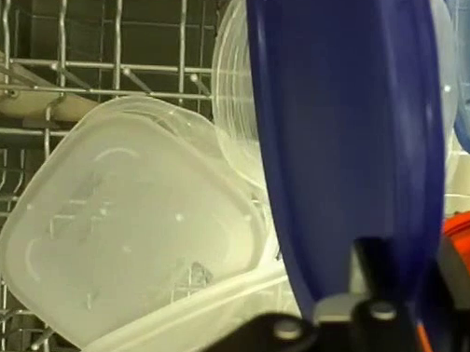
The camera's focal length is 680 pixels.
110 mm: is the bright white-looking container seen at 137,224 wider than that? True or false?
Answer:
True.
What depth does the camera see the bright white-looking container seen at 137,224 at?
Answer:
I'd say 0.409 m.
